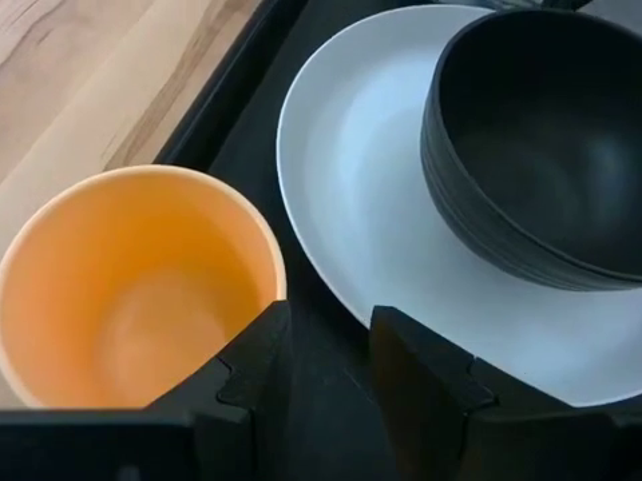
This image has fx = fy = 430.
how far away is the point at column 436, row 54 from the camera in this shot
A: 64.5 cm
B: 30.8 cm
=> B
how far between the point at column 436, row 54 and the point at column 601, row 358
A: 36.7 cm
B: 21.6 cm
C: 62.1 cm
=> B
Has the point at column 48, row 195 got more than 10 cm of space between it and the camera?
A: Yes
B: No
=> A
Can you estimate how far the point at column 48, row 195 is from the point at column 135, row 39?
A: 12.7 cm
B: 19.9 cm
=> A
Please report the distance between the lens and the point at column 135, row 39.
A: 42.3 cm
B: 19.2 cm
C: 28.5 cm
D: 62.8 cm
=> C
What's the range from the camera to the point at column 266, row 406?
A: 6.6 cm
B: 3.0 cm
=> A
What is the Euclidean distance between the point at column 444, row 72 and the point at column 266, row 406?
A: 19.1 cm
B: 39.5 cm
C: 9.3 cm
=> A
